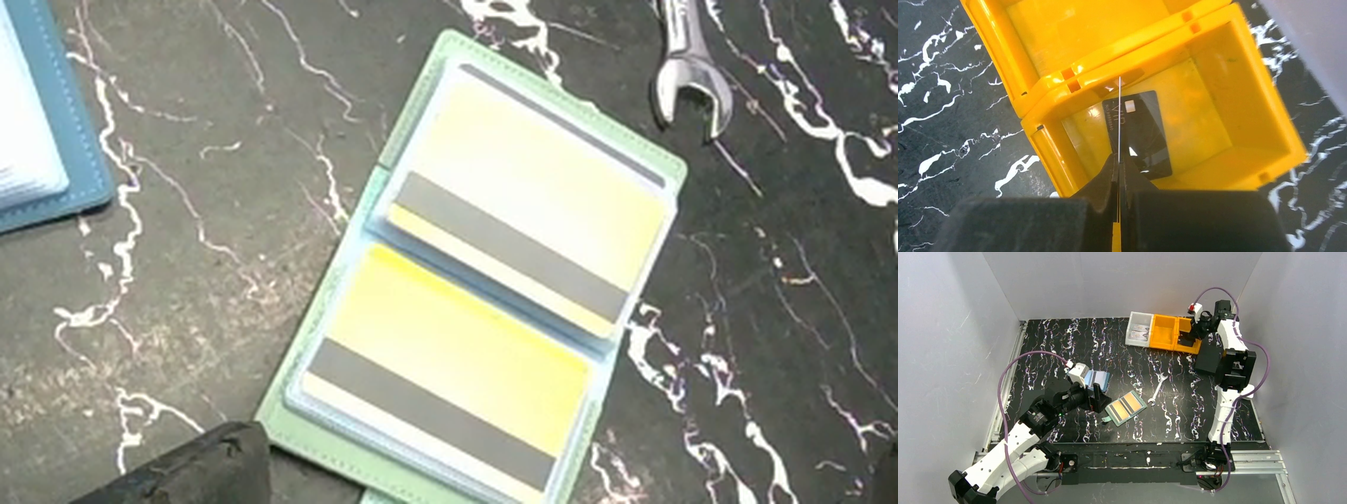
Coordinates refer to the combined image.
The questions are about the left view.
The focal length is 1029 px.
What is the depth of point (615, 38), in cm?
39.8
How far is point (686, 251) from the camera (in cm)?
39.2
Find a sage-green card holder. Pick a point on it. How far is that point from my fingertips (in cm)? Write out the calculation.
Where the fingertips would meet: at (566, 451), depth ≈ 14.9 cm
Sage-green card holder: at (477, 294), depth ≈ 34.1 cm
Forward = object depth - fingertip depth = 34.1 - 14.9 = 19.2 cm
Right of the fingertips ≈ -3.3 cm
Down from the fingertips ≈ -2.9 cm
Straight-line distance = √(forward² + right² + down²) = √(19.2² + (-3.3)² + (-2.9)²) = 19.7 cm
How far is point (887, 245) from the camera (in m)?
0.44
